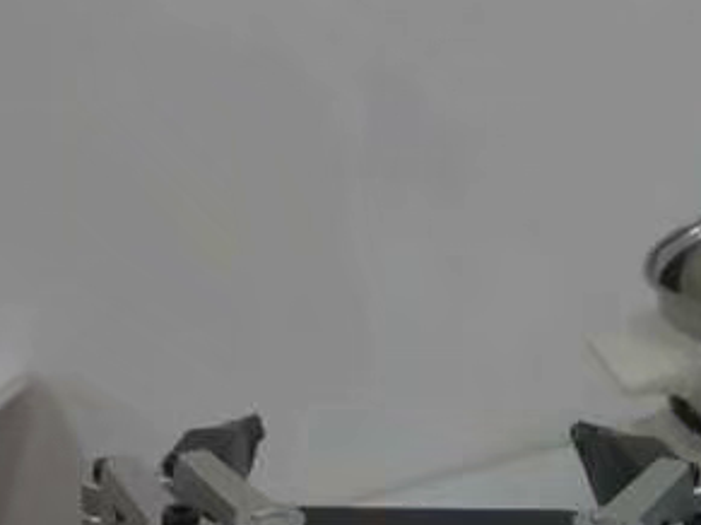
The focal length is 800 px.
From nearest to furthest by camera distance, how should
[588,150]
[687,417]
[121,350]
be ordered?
[687,417]
[588,150]
[121,350]

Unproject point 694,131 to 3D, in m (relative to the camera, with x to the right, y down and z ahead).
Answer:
(0.301, -0.114, 0.673)

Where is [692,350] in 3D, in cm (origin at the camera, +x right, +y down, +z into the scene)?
(16.2, 4.2, 36.9)

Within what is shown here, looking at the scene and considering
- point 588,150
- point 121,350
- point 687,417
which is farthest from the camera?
point 121,350

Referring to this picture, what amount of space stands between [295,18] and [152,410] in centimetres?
37.6

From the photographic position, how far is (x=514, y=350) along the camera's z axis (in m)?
0.718

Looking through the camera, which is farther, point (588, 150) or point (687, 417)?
point (588, 150)

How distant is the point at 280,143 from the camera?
2.271ft

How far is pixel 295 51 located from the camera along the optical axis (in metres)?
0.677

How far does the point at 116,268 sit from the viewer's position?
719 millimetres

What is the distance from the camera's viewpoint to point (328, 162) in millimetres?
693

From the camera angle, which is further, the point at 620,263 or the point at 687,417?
the point at 620,263

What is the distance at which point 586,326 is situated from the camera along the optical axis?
0.711 metres

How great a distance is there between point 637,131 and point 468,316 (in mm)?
220

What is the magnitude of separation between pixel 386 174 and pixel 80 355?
0.323 m

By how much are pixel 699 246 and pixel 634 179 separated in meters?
0.218

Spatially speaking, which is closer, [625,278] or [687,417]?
[687,417]

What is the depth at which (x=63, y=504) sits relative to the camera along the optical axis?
76.6 centimetres

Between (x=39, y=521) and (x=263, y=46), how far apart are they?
49.1 centimetres

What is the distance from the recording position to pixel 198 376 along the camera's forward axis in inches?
28.93

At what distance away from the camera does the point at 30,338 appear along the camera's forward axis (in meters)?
0.735

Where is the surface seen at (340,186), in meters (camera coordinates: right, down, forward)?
(-0.008, -0.067, 0.697)

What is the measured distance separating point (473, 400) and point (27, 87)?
0.482 meters
